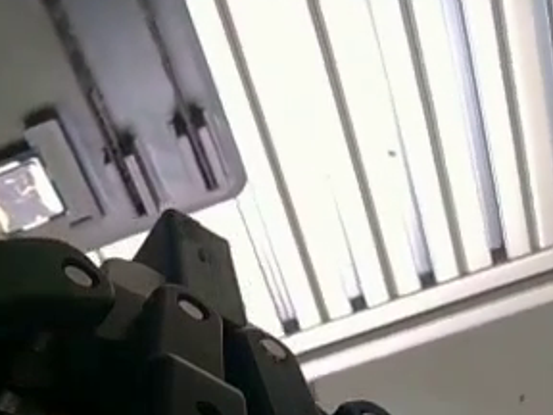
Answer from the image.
Please tell me the depth of the spot at 409,120 as seen from the camera.
(A) 62.3 cm (B) 39.4 cm
Answer: (B)
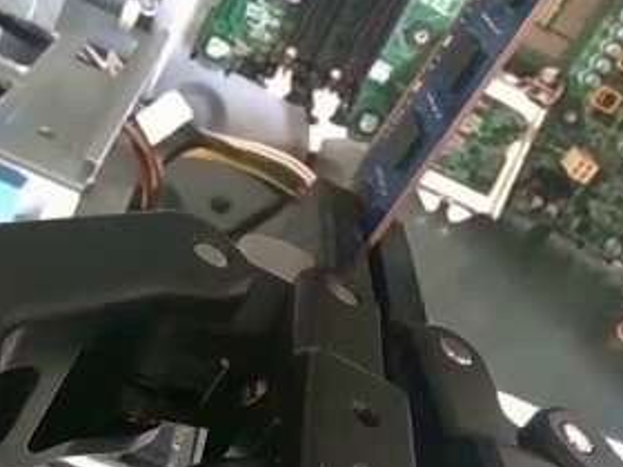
Please tell me the depth of the spot at 575,245 as seen from the camera.
(A) 41.5 cm (B) 21.3 cm
Answer: (A)
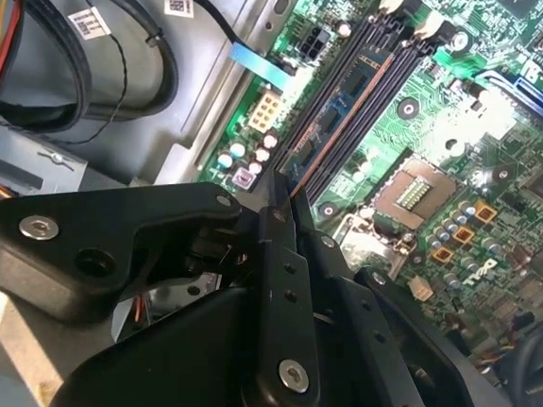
Please tell me the depth of the spot at 386,284 as seen from the camera.
(A) 16.2 cm (B) 23.0 cm (C) 8.0 cm (D) 11.4 cm
Answer: (D)
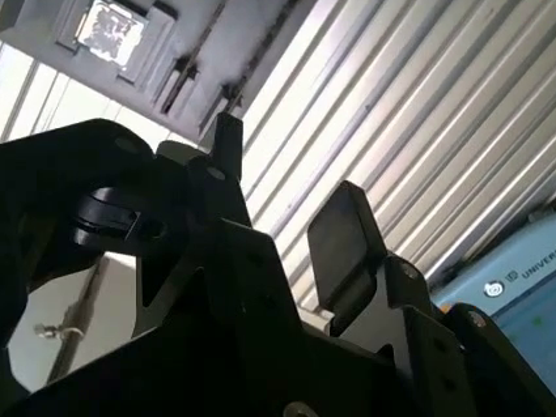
Please tell me the depth of the spot at 315,403 as seen from the camera.
(A) 12.6 cm (B) 7.0 cm (C) 22.7 cm
Answer: (B)
